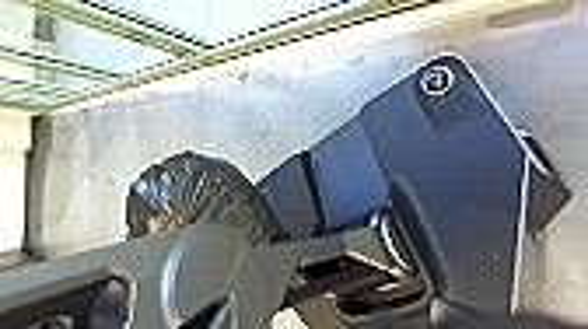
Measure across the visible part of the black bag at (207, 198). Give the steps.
Real span: about 24.1 cm
Endpoints: (131, 194), (264, 201)
Span in pixels = sqrt((264 - 131)^2 + (201 - 194)^2) = 133 px
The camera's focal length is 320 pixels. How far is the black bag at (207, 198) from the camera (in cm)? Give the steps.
Distance = focal length * real span / span in pixels = 320 * 24.1 / 133 = 58.0 cm
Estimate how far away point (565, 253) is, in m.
0.685
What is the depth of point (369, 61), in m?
0.949
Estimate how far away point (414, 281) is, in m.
0.565
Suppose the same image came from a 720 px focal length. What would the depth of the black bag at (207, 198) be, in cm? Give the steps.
Distance = focal length * real span / span in pixels = 720 * 24.1 / 133 = 130.5 cm
